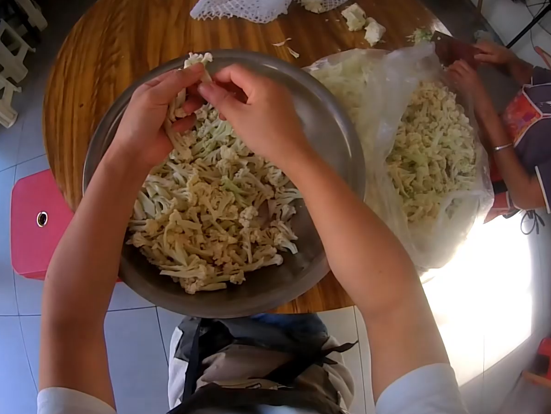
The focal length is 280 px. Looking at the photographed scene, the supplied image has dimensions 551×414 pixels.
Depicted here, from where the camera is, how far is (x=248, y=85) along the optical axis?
246mm

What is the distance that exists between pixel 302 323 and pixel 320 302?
112 millimetres

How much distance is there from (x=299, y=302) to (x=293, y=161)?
231 millimetres

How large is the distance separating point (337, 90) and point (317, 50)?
177mm

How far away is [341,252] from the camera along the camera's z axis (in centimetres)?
27.6

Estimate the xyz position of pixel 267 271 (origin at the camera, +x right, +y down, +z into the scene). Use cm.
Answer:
(-1.0, 8.8, 37.9)

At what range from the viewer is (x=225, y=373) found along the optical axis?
15.42 inches

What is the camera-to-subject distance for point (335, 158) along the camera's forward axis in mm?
379

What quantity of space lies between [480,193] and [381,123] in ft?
0.806

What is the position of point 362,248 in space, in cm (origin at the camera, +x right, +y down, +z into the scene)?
(8.5, 3.9, 26.4)

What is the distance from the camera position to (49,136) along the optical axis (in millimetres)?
403

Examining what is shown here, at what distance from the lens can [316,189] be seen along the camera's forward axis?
263 mm

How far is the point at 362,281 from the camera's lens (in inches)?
10.66

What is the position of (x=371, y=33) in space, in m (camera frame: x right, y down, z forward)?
(0.214, -0.386, 0.516)

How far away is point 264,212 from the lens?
409mm

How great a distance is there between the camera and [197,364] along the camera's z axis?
1.383 ft
